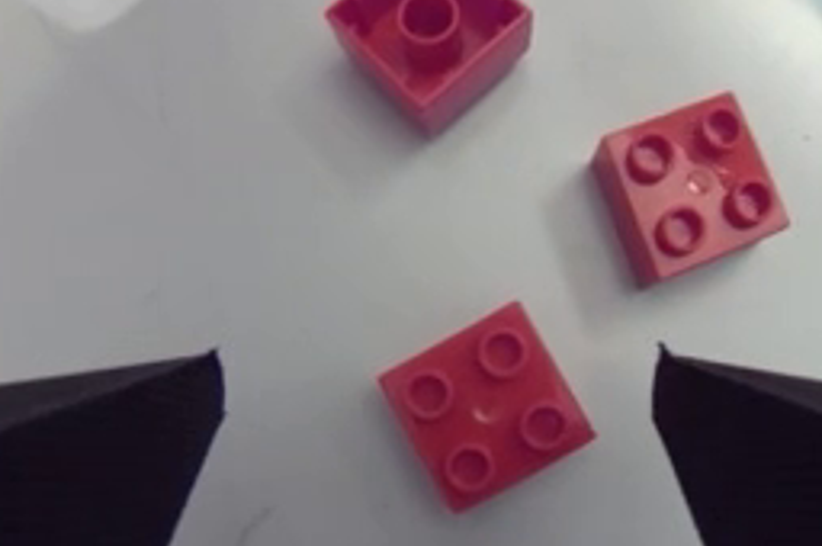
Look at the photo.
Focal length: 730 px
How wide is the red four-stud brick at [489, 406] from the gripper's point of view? Roughly 1.3 inches.
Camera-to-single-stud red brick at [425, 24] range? About 6.2 inches from the camera.
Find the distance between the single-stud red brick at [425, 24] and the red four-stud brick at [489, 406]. They're about 3.2 inches apart.
